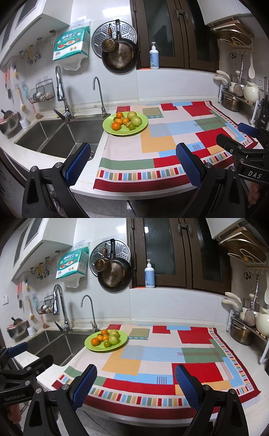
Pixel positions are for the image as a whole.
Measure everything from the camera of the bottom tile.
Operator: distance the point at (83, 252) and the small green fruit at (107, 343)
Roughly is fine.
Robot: 630 mm.
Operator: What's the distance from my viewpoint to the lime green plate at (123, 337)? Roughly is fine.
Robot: 531 mm.
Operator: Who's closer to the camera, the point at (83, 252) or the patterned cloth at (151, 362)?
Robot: The patterned cloth at (151, 362).
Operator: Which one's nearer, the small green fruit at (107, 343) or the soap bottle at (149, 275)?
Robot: The small green fruit.
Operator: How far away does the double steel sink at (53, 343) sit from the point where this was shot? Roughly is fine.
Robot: 595 mm.
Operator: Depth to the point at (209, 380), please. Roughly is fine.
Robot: 247 mm.
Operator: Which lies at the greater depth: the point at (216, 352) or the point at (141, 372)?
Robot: The point at (216, 352).
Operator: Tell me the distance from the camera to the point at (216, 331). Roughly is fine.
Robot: 549 mm.
